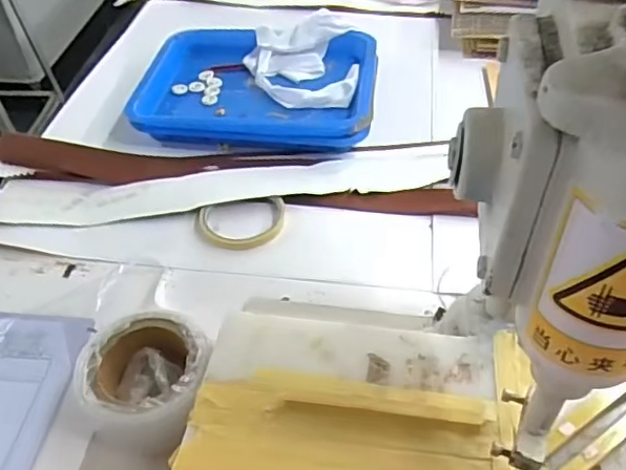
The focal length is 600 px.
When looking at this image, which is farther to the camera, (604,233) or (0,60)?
(0,60)

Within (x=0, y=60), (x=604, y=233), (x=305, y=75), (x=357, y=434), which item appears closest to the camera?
(x=604, y=233)

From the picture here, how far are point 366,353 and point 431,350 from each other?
0.048 m

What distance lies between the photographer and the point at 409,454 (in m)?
0.386

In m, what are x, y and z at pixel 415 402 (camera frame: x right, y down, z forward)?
(0.069, 0.114, 0.410)

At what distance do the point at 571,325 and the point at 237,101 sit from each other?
0.563 meters

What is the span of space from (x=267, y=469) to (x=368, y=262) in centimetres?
24.9

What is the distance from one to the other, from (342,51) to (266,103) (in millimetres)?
138

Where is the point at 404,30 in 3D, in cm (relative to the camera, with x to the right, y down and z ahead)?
(12.7, -28.2, 83.5)

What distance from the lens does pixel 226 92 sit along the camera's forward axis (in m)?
0.747

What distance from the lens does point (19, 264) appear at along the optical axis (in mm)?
587

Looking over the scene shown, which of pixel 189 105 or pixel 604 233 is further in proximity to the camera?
pixel 189 105

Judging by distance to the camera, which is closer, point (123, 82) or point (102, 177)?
point (102, 177)

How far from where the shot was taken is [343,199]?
0.637 meters

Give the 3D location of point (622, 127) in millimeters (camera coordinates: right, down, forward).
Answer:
(93, -32, 182)

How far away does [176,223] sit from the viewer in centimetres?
62.0

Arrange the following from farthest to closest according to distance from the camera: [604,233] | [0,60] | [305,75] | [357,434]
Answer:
[0,60] → [305,75] → [357,434] → [604,233]

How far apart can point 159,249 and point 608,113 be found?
1.569ft

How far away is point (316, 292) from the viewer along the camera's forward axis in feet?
1.833

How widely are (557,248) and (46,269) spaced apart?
1.637ft

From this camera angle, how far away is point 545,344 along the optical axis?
26.2 cm

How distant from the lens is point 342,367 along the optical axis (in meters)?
0.431

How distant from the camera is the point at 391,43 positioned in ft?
2.679
